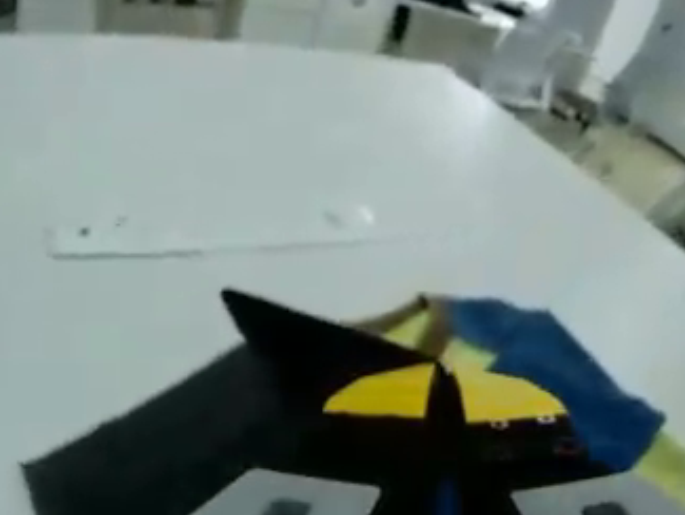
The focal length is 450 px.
(1) Relative to the camera, is the point at (x=243, y=55) nearer than the point at (x=245, y=258)?
Options: Yes | No
Solution: No
(2) the strip at (x=203, y=237) further than 0.8 metres from cam
Options: No | Yes
Solution: No
(3) How far from the camera would you say the point at (x=681, y=60) is?
Options: 3.08 metres | 5.57 metres
Solution: 3.08 metres
(4) What is the distance between the point at (x=612, y=83) and the point at (x=186, y=85), measured point to point?
Options: 36.44 metres | 7.92 metres | 16.99 metres | 3.69 metres
Solution: 3.69 metres
(5) Check: the point at (x=186, y=85) nearer than 0.3 metres to camera?
Options: No | Yes
Solution: No
